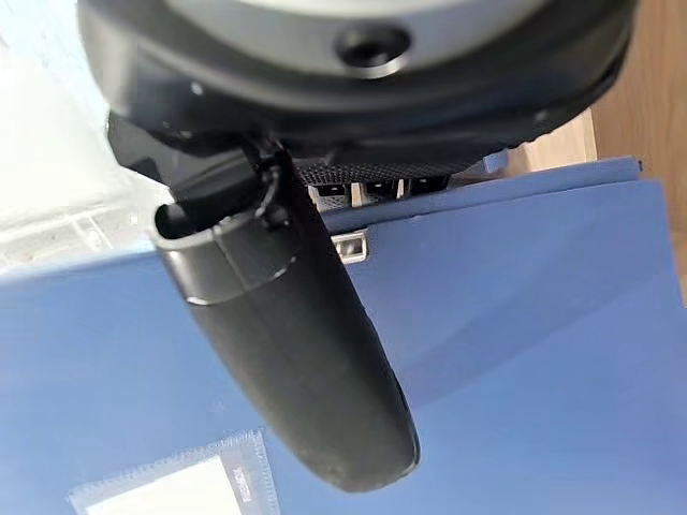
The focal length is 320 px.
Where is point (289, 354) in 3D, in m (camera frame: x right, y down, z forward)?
(-0.012, 0.019, 0.071)

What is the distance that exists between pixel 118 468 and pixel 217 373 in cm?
6.2

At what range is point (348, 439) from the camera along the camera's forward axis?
87 mm

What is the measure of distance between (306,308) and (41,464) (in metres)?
0.156

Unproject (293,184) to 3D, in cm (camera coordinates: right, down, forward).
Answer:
(-1.0, -1.6, 6.3)

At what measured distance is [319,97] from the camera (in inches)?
1.97

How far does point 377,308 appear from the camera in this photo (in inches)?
5.10

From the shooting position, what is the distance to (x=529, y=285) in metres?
0.147

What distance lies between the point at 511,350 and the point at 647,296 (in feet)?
0.211

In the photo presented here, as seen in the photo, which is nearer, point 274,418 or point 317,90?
point 317,90

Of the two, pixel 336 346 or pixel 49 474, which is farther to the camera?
pixel 49 474

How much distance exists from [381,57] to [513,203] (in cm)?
13.6

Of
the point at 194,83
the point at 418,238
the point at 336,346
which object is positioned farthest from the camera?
the point at 418,238

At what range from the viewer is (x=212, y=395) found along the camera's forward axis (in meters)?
0.132

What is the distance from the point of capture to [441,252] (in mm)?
132

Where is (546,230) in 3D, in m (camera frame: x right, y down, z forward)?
(0.098, -0.018, 0.156)

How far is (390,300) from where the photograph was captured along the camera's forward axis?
0.131m

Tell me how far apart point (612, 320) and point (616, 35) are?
0.457 feet

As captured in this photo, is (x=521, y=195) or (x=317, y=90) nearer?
(x=317, y=90)

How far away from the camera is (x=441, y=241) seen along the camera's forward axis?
131 millimetres

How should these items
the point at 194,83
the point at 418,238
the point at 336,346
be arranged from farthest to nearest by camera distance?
the point at 418,238
the point at 336,346
the point at 194,83

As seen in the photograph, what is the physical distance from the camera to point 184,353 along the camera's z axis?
0.134 metres
